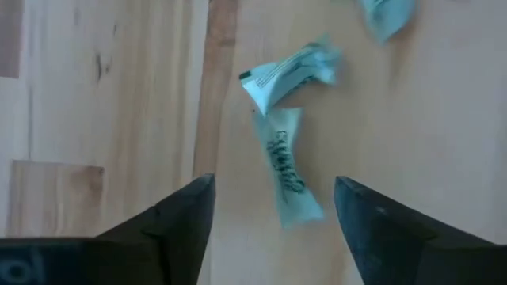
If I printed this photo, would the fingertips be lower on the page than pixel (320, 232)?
No.
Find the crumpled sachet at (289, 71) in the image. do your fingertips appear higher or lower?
In the image, the fingertips appear lower than the crumpled sachet at (289, 71).
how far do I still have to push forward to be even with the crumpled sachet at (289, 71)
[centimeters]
Roughly 3.1 centimeters ahead of the tips.
